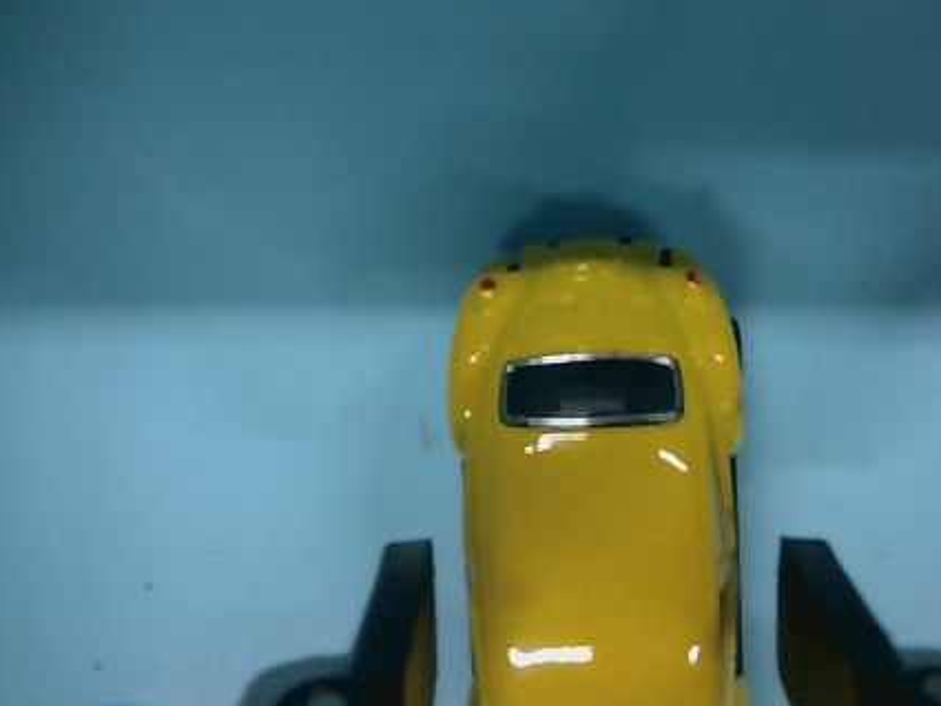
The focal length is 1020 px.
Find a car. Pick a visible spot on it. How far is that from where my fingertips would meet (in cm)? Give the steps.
Where the fingertips would meet: pixel (607, 605), depth ≈ 16.0 cm
Car: pixel (596, 350), depth ≈ 15.3 cm
Ahead = object depth - fingertip depth = 15.3 - 16.0 = -0.7 cm
Right of the fingertips ≈ -0.2 cm
Down from the fingertips ≈ -4.1 cm
Total distance = √(ahead² + right² + down²) = √((-0.7)² + (-0.2)² + (-4.1)²) = 4.2 cm
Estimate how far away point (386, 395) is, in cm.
18.4
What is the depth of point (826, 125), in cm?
17.3
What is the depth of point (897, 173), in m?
0.17
